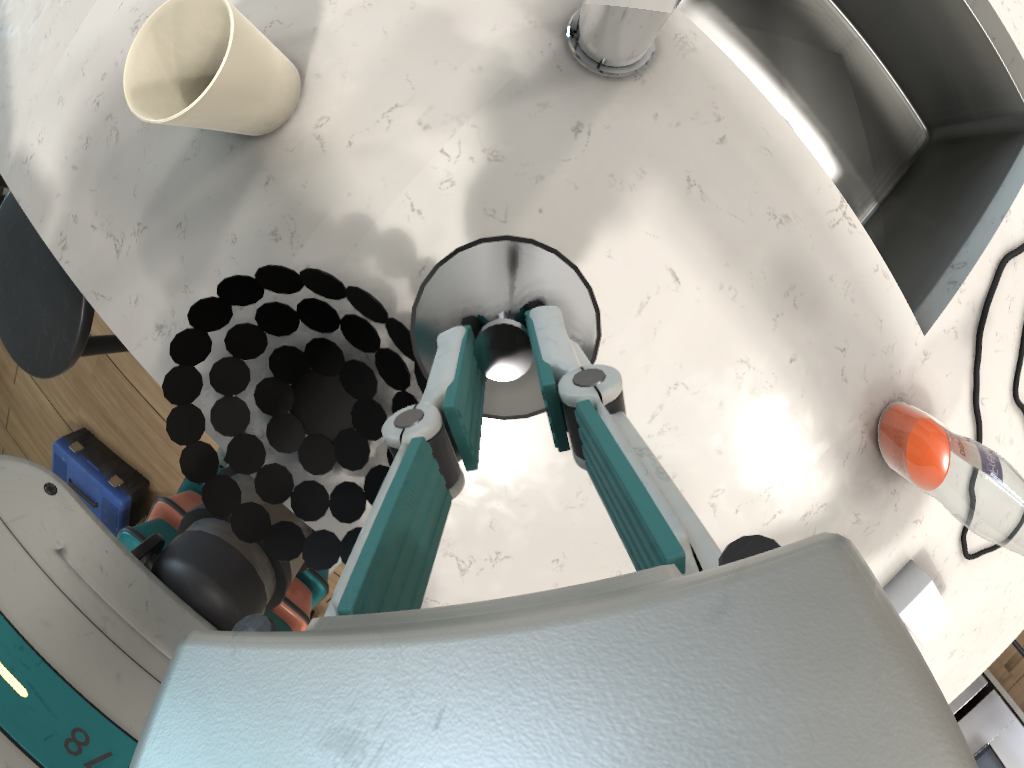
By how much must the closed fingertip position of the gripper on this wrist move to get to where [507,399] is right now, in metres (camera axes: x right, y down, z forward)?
(0.000, 0.013, 0.038)

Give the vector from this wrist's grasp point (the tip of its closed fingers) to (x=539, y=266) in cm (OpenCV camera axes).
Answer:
(1.3, -4.0, 1.7)

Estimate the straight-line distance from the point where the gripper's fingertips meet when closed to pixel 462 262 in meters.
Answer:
0.048

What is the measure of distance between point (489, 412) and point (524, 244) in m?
0.074

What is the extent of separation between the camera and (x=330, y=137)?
0.912ft

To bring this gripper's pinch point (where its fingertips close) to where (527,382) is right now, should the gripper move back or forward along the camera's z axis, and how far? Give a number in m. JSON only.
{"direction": "forward", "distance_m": 0.034}

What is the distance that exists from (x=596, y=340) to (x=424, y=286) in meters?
0.074

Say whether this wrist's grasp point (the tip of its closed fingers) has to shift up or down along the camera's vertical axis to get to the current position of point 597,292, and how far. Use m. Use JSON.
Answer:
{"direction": "up", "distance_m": 0.052}

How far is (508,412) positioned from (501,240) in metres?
0.074

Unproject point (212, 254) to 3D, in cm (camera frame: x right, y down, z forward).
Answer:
(-21.8, -9.4, 30.0)

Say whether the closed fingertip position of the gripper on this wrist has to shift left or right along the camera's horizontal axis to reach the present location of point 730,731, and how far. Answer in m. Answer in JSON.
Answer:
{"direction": "right", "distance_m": 0.022}

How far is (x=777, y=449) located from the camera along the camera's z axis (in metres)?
0.335

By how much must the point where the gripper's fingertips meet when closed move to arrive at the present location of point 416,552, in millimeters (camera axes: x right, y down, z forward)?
(-20, 45, -67)

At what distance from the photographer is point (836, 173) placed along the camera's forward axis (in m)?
0.472

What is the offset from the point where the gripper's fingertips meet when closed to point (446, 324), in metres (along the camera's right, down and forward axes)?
(-0.025, -0.018, 0.025)

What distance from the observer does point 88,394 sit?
1322 millimetres

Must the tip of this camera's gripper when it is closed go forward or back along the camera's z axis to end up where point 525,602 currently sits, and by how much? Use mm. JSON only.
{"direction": "back", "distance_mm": 114}

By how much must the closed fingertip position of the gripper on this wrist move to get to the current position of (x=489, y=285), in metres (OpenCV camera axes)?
(-0.007, -0.033, 0.019)

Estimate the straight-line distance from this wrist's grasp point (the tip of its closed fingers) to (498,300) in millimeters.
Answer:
34

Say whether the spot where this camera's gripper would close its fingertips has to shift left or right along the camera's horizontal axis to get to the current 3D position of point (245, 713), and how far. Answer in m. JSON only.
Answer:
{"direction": "left", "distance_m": 0.030}
